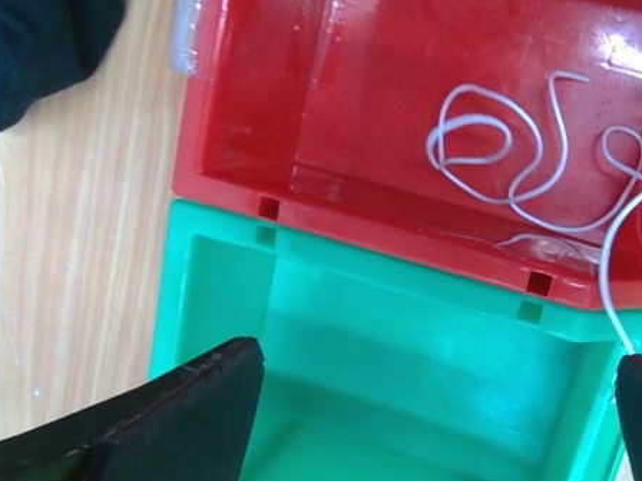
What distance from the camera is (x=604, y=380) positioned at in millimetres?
211

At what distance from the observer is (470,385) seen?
0.27 meters

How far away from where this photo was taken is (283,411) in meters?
0.30

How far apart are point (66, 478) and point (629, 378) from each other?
106mm

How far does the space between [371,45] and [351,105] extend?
2.6 cm

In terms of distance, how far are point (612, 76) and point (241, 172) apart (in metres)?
0.15

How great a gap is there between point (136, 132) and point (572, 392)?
0.751ft

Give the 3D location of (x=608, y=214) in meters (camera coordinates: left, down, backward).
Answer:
(-0.116, -0.011, -0.235)

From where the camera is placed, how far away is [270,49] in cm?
23.0

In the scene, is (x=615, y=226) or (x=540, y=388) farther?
(x=540, y=388)

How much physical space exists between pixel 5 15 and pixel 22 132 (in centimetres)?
8.7

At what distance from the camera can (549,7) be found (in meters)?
0.23

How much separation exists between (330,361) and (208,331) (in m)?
0.07

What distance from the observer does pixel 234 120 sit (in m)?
0.22

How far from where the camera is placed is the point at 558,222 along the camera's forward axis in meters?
0.25

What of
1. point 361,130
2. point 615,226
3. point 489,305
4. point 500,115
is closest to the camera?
point 489,305

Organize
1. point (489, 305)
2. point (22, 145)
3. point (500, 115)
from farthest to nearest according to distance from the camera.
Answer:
1. point (22, 145)
2. point (500, 115)
3. point (489, 305)

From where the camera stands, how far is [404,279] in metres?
0.20

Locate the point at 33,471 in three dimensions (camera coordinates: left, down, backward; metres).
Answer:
(0.032, 0.026, -0.075)

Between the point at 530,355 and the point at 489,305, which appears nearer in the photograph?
the point at 489,305

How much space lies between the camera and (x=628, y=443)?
124mm

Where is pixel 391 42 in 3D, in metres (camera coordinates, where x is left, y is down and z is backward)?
(-0.030, -0.082, -0.259)
